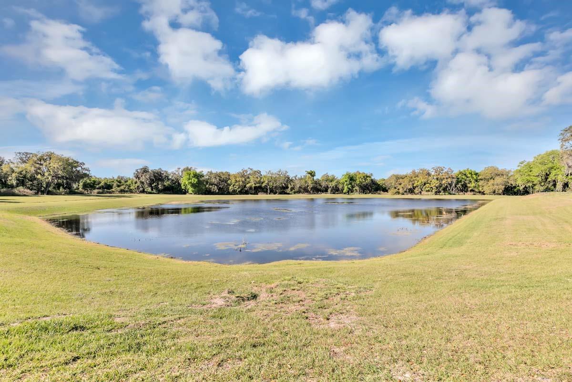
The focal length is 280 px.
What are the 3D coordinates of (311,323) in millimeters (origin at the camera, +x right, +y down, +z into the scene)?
(596, 3090, 6508)

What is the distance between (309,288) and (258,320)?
9.81ft

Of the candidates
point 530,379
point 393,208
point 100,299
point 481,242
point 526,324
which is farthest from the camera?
point 393,208

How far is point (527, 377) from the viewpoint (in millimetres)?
4188

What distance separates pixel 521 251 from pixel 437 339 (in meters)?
13.0

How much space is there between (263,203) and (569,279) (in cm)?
6620

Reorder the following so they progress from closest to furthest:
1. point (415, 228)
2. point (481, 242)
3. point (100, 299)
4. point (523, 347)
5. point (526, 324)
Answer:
1. point (523, 347)
2. point (526, 324)
3. point (100, 299)
4. point (481, 242)
5. point (415, 228)

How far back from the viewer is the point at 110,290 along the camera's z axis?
866cm

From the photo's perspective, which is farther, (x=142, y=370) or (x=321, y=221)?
(x=321, y=221)

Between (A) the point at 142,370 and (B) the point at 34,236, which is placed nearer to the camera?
(A) the point at 142,370

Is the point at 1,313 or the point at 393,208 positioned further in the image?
the point at 393,208

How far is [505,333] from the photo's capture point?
557cm

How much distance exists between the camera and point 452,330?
585 cm

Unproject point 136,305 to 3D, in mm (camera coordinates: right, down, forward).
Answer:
(-3907, 2988, 7262)

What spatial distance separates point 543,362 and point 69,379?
7346 mm

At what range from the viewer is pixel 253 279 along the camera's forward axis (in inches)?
416

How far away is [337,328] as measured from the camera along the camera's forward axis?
621 cm

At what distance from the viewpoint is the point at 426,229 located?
30641 mm

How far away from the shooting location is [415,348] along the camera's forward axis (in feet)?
16.9

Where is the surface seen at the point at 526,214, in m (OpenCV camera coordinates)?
(27.20, 2.62, 31.58)

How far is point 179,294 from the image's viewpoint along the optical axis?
28.3 ft

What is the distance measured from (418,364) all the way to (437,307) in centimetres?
299

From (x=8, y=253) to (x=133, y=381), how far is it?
12377mm
